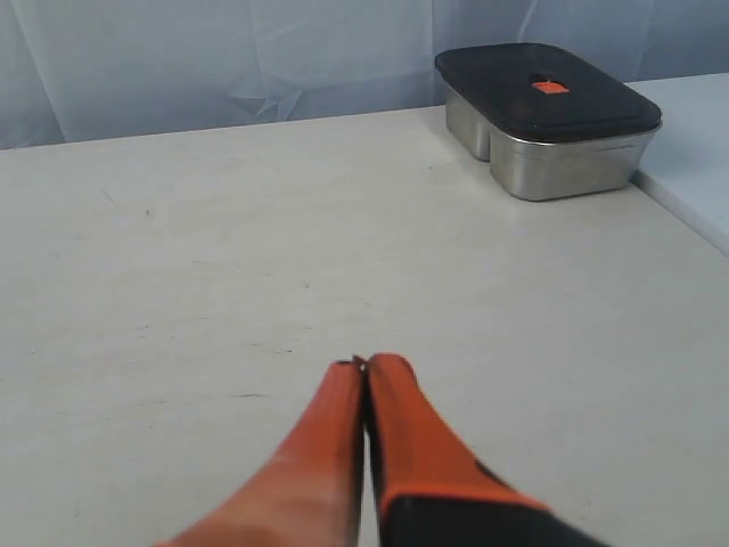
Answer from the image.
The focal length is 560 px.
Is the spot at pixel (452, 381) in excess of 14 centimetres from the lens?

yes

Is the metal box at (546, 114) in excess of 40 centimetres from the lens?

yes

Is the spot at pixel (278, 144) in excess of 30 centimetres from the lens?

yes

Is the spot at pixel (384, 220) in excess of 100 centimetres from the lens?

no

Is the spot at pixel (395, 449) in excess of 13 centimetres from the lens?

no

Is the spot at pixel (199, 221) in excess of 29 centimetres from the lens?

yes

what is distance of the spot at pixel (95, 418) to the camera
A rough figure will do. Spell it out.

thirty-three centimetres

